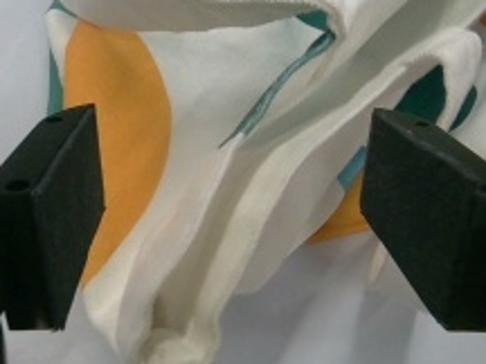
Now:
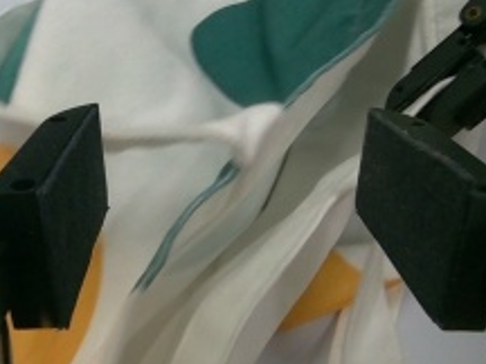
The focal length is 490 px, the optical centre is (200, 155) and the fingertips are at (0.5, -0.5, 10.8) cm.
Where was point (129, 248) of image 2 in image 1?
[197, 134]
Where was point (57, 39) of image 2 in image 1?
out of view
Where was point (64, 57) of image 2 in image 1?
out of view
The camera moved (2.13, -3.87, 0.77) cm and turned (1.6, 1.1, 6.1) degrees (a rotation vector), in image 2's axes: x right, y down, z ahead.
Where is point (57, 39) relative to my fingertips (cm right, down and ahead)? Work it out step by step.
In image 1: out of view, so can't triangulate
Depth by eye ≈ 20.7 cm
Right of the camera = (x − centre x) × depth / focal length = (57 − 200) × 20.7 / 490 = -6.0 cm
Down from the camera = (y − centre y) × depth / focal length = (39 − 155) × 20.7 / 490 = -4.9 cm
Offset = (right, down, depth) − fingertips = (-6.0, -4.9, 20.7) − (0.5, -0.5, 10.8) = (-6.5, -4.4, 9.9) cm
Is that point where the fingertips would close? no
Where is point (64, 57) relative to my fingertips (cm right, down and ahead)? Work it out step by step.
In image 1: out of view, so can't triangulate
Depth by eye ≈ 20.3 cm
Right of the camera = (x − centre x) × depth / focal length = (64 − 200) × 20.3 / 490 = -5.6 cm
Down from the camera = (y − centre y) × depth / focal length = (57 − 155) × 20.3 / 490 = -4.1 cm
Offset = (right, down, depth) − fingertips = (-5.6, -4.1, 20.3) − (0.5, -0.5, 10.8) = (-6.1, -3.6, 9.5) cm
Is that point where the fingertips would close? no
